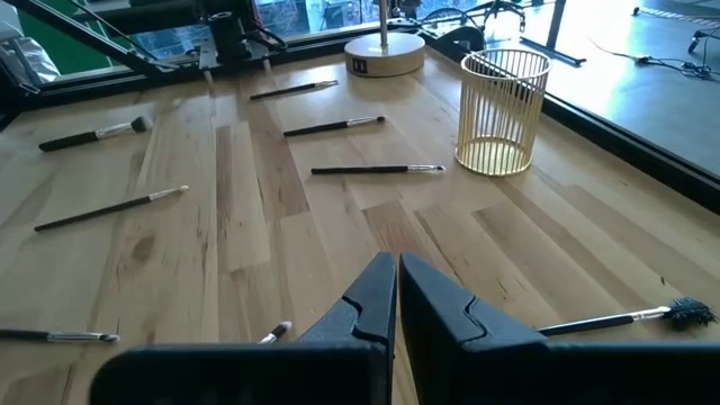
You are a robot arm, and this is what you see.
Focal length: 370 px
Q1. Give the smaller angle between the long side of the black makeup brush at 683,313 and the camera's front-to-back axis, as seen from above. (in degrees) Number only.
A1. 85

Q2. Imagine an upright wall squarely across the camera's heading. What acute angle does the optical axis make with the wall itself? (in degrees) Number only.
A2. 51

